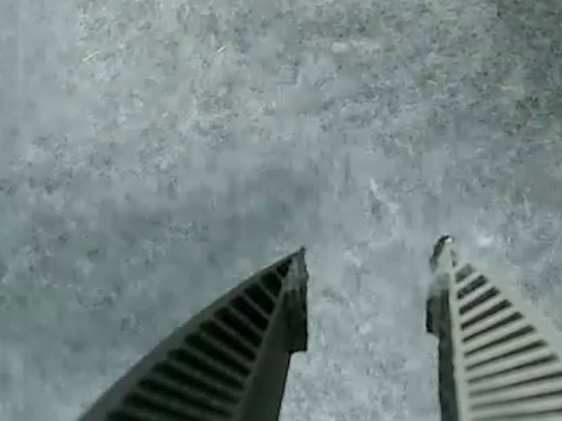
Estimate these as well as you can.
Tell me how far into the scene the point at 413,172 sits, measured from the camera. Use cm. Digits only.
18.2

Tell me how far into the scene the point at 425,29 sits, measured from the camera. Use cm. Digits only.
18.8

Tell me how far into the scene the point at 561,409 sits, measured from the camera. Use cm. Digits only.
7.5

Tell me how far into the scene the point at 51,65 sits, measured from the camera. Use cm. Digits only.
20.6

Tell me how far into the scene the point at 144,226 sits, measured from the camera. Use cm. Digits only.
19.3

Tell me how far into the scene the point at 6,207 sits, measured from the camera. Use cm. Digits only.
20.1

